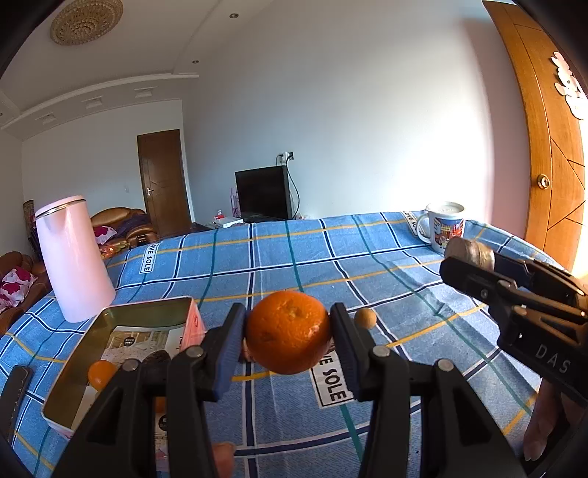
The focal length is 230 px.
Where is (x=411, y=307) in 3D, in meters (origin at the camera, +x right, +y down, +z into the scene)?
(0.162, 0.073, 0.255)

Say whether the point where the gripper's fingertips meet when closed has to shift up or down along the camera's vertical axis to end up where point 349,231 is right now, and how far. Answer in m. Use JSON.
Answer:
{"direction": "up", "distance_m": 0.078}

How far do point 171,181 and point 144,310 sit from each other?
4.365m

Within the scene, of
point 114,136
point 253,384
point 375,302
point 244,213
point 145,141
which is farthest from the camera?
point 145,141

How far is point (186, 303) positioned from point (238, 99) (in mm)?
2518

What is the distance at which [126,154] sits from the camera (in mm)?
3035

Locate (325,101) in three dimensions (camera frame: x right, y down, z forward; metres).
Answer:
(0.264, -1.037, 1.291)

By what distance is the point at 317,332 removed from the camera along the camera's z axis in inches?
4.05

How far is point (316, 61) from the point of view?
1.184m

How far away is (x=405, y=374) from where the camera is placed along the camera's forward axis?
61 mm

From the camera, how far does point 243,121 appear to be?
2.079 m

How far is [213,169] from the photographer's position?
2957mm

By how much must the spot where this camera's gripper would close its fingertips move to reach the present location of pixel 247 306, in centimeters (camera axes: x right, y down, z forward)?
(-5.6, 4.2, 17.4)

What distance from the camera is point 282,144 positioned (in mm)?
1767

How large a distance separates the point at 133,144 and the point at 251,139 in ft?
9.143

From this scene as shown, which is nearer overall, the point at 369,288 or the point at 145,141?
the point at 369,288

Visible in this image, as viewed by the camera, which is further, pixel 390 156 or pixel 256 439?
pixel 390 156

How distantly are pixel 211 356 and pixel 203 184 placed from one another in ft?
12.527

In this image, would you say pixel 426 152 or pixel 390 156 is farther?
pixel 390 156

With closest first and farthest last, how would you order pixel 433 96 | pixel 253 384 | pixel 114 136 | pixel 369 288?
pixel 253 384 → pixel 369 288 → pixel 433 96 → pixel 114 136

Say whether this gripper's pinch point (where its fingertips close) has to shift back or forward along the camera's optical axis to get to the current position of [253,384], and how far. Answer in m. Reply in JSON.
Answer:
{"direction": "forward", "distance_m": 0.049}

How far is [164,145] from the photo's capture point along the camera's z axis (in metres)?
3.520

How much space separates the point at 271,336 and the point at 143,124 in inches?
184.69

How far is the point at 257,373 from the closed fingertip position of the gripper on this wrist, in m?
0.107

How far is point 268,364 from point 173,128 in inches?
187.98

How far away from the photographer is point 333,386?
0.172m

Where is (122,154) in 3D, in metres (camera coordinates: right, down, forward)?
(-2.998, -1.748, 2.973)
